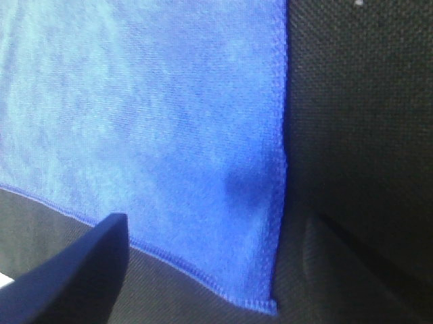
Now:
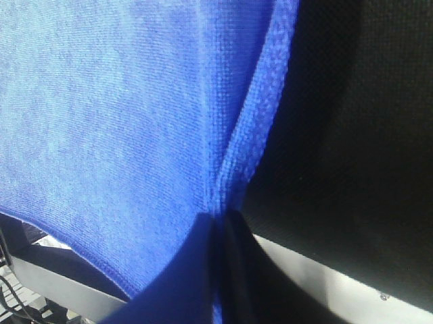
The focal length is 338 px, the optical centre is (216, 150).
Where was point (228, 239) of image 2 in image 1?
on the gripper
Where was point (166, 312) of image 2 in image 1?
on the gripper
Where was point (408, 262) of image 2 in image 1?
out of view
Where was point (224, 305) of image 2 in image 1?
on the gripper
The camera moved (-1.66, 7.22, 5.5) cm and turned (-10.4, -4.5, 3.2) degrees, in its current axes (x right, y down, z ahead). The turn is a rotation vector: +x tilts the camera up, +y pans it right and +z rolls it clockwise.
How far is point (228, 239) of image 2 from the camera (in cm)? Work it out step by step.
Match in image 1: it moves with the camera, so can't triangulate
Estimated depth: about 9.6 cm
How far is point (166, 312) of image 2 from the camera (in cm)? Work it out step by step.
Match in image 1: it moves with the camera, so can't triangulate
Estimated depth: about 6.3 cm
